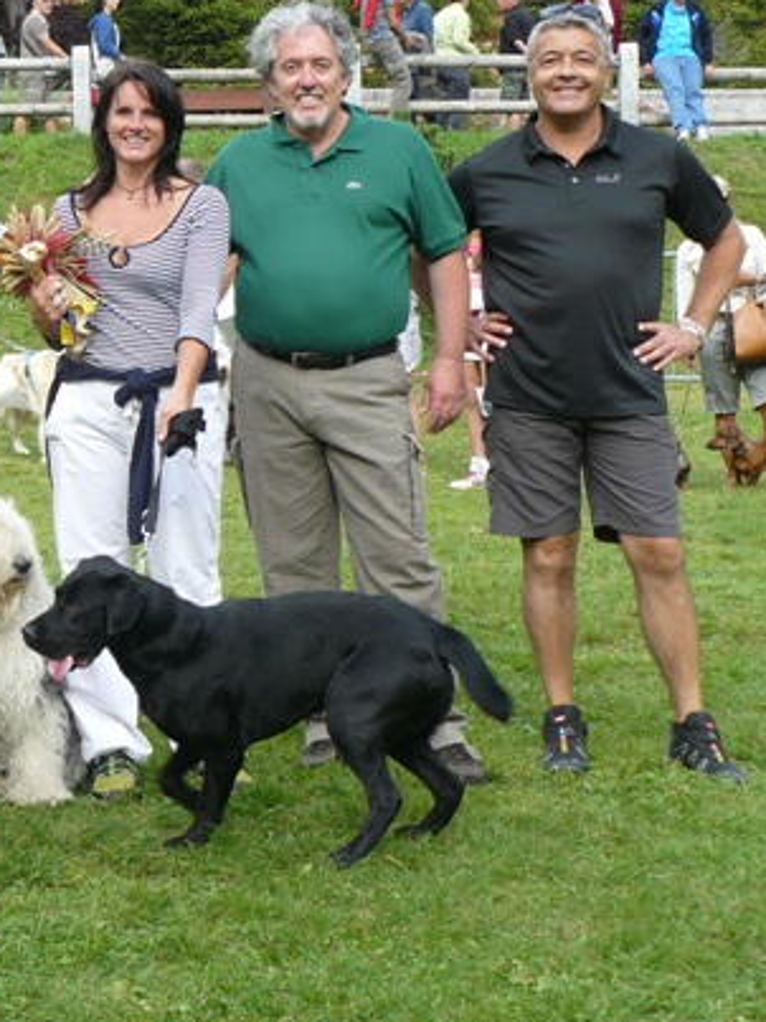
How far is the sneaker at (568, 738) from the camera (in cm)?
668.6
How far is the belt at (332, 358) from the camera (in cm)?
655.3
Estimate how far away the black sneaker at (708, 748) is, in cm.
645.0
